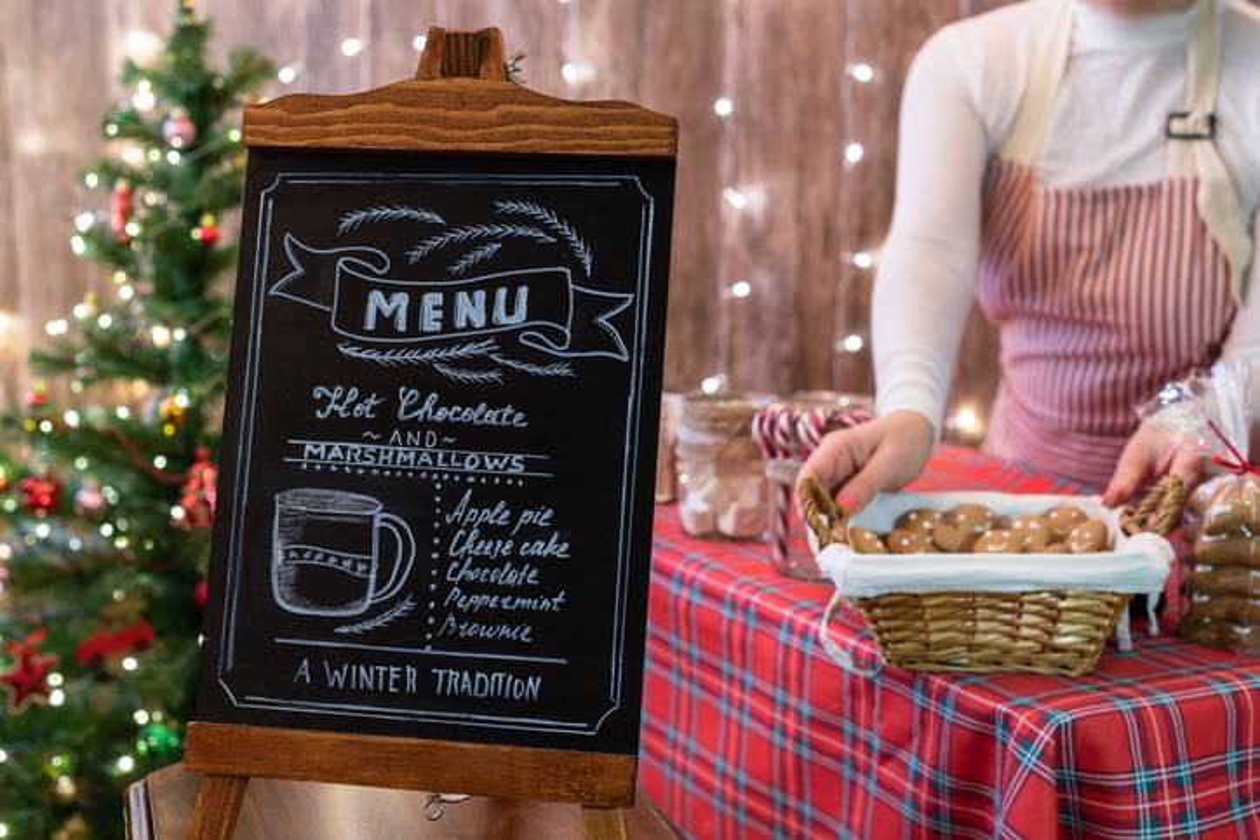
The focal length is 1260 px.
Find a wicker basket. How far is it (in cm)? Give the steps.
Position in the image: (996, 613)
Edge pixels: (860, 606), (1128, 602)
Size in the image = sqrt((1128 - 860)^2 + (606 - 602)^2) = 268 px
Real size: about 23.0 cm
Distance = focal length * real size / size in the image = 1260 * 23.0 / 268 = 108.1 cm
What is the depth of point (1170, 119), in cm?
153.8
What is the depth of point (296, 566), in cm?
104.4
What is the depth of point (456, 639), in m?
1.03
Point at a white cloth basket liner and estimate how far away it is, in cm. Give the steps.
Position in the image: (994, 569)
Edge pixels: (817, 559), (1175, 555)
Size in the image = sqrt((1175 - 817)^2 + (559 - 555)^2) = 358 px
Real size: about 30.0 cm
Distance = focal length * real size / size in the image = 1260 * 30.0 / 358 = 105.6 cm
